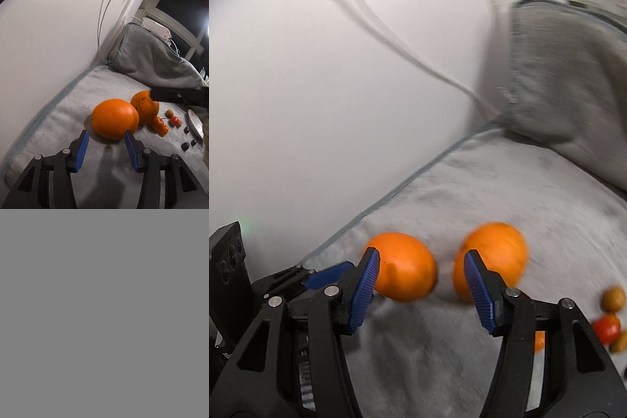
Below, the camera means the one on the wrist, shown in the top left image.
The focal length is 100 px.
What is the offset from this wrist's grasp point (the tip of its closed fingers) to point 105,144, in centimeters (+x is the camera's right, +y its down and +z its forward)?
(-0.1, 2.4, 1.6)

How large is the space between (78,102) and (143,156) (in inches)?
5.94

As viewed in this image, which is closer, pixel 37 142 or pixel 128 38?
pixel 37 142

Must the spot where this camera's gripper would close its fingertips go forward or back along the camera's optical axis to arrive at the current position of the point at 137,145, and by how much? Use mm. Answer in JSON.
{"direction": "back", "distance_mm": 47}

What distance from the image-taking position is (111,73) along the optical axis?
322mm

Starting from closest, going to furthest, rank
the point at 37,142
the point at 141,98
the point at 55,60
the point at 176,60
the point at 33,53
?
the point at 33,53 → the point at 37,142 → the point at 55,60 → the point at 141,98 → the point at 176,60

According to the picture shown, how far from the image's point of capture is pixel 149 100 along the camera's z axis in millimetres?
176

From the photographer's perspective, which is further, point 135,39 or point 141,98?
point 135,39

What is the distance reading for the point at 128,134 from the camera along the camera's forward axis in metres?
0.10

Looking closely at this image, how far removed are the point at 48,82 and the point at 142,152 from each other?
0.17m

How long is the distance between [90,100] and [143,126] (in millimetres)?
129

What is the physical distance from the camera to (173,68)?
0.967 ft

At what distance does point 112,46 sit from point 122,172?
1.361ft

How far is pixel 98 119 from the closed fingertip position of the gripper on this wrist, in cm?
2.0

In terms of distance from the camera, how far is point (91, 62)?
305mm

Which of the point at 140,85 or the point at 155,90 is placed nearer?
the point at 155,90

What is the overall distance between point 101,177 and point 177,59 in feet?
1.32

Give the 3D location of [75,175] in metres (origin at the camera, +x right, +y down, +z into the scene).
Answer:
(-0.037, 0.090, 0.097)

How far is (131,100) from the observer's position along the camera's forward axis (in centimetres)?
20.4

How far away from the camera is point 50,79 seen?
14.8 centimetres

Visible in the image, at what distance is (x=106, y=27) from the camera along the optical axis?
0.792ft

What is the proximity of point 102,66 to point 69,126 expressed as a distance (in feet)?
0.82

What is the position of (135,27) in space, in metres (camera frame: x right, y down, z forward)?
(0.113, -0.289, 0.271)

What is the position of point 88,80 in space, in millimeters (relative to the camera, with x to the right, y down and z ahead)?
(-42, -62, 250)

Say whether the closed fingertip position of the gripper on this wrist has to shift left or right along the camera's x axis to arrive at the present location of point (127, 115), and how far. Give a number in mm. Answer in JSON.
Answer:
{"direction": "right", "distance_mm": 28}

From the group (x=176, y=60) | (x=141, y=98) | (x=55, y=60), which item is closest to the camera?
(x=55, y=60)

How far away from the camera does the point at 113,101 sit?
14.1cm
